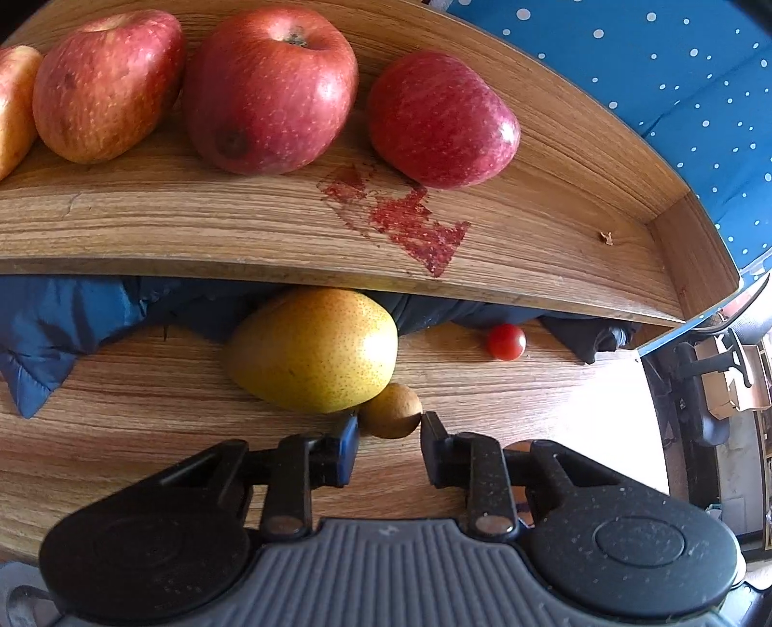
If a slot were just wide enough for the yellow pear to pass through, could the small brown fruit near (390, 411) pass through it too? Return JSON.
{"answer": "yes"}
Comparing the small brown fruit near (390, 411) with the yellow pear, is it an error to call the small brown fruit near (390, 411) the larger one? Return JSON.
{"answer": "yes"}
